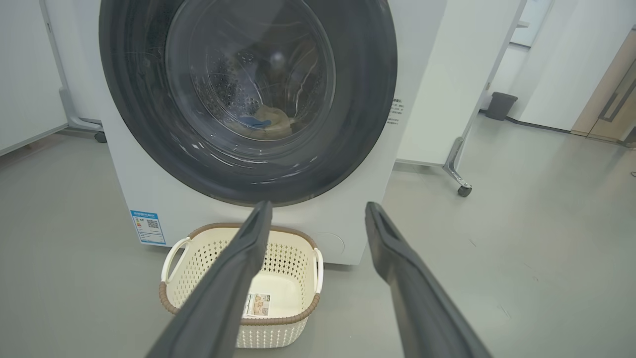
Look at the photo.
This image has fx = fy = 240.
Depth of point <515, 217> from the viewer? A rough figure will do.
Its depth is about 1.03 m.
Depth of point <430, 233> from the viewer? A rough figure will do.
Its depth is about 0.85 m.
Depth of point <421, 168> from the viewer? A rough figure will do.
Its depth is about 1.33 m.
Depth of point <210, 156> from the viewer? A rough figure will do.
Its depth is about 0.46 m.
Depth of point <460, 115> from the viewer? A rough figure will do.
Its depth is about 1.12 m.
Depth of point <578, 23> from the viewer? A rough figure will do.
Its depth is about 2.53 m.
